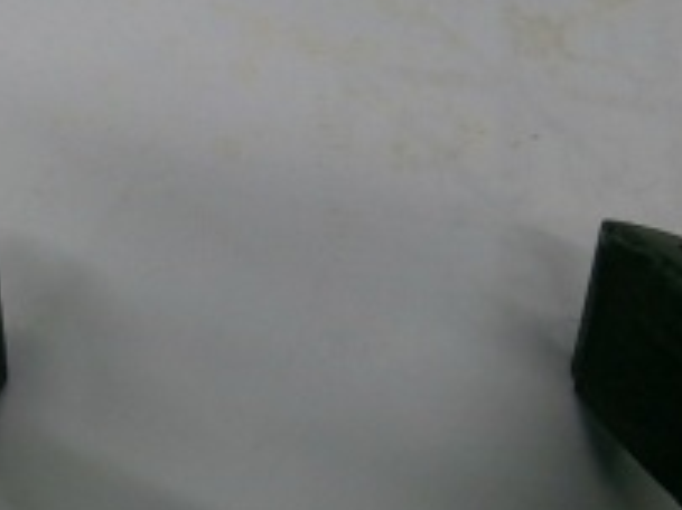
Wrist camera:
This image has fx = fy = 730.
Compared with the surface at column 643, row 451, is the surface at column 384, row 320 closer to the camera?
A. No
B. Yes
A.
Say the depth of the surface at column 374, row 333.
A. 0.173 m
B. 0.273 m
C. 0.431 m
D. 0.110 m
D.
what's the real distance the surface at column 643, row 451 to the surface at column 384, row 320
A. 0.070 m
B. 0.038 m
B.
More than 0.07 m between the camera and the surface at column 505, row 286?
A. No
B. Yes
B.
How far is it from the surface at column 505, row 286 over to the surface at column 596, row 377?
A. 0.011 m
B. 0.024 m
B.
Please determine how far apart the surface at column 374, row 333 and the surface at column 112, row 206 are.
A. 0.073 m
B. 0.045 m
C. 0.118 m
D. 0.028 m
B.
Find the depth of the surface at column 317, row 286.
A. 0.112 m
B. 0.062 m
A.
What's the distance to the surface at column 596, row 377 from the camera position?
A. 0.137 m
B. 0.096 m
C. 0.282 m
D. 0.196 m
B.
